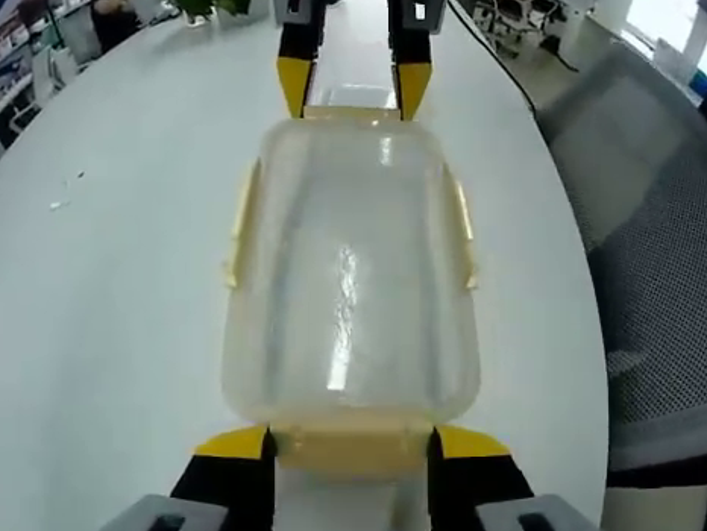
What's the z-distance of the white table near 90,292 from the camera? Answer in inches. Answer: Close to 8.7 in.
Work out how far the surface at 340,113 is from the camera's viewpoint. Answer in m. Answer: The depth is 0.189 m.
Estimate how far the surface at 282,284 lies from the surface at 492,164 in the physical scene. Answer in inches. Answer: Around 9.3 in, point to point.
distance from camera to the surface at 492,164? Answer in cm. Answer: Maybe 29.3 cm.
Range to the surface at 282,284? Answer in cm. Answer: The camera is 19.5 cm from the surface at 282,284.
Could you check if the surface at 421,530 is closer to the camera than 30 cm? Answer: Yes
